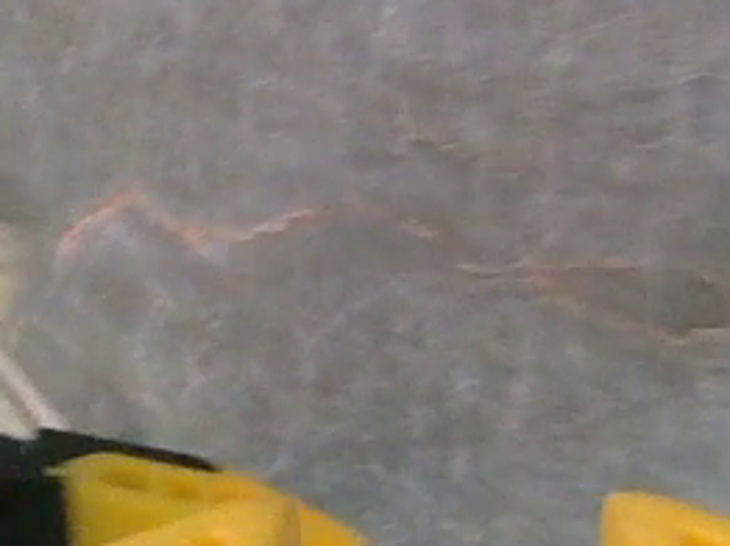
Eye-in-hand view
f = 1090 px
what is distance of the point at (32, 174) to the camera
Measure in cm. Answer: 48.7 centimetres
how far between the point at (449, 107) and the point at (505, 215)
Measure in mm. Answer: 34 millimetres
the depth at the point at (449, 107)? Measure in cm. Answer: 29.3 centimetres
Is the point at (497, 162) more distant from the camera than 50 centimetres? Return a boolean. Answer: false
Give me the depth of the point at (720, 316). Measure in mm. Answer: 241 millimetres
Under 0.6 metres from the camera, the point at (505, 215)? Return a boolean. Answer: true
